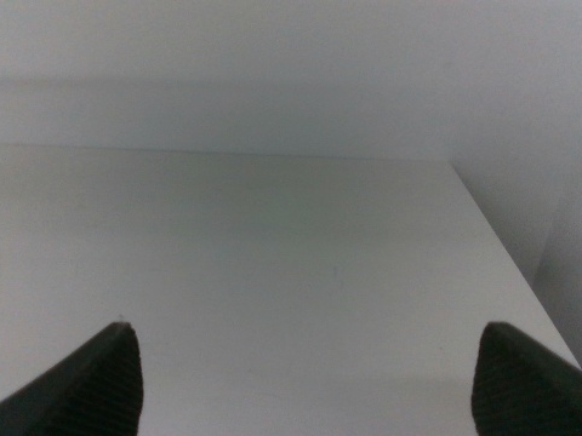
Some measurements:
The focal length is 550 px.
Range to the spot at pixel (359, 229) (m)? Roughly 0.505 m.
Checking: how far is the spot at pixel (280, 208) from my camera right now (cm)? 53.3 cm.
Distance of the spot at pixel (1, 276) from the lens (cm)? Maybe 40.6 cm.
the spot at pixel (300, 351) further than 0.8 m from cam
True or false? false
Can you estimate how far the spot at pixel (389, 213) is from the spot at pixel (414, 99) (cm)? Straight line: 15.8 cm.
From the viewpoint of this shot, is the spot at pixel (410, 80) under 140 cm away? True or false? true
